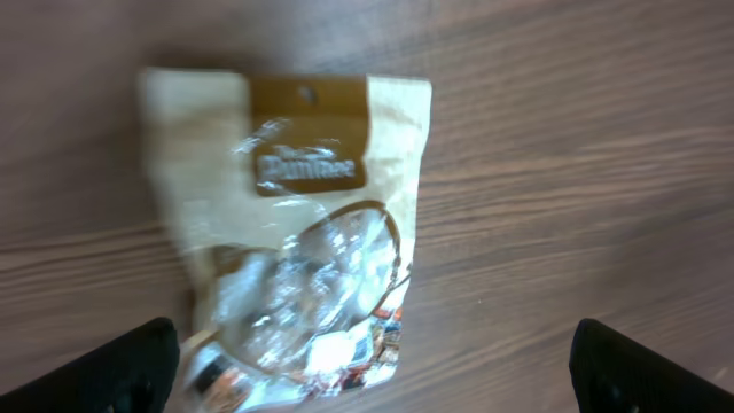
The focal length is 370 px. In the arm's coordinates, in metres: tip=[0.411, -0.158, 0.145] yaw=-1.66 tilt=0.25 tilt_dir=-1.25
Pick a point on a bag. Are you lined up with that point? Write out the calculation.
Bag: pixel (283, 154)
Going straight down, the gripper lands at: (317, 191)
Error right in the image ≈ -0.017 m
Error up in the image ≈ 0.022 m
Image right, in the arm's axes = (cos(yaw), sin(yaw)) = (cos(-1.66), sin(-1.66)) = (-0.089, -0.996)
Image up, in the arm's axes = (-sin(yaw), cos(yaw)) = (0.996, -0.089)
Move = error right × image right + error up × image up = -0.017 × (-0.089, -0.996) + 0.022 × (0.996, -0.089) = (0.023, 0.015) m
New position = tip + move = (0.411, -0.158) + (0.023, 0.015) = (0.434, -0.143) m
Length of the move = √(0.023² + 0.015²) = 0.027 m
Lined up (within 0.02 m)? 0.027 ≥ 0.02, so no
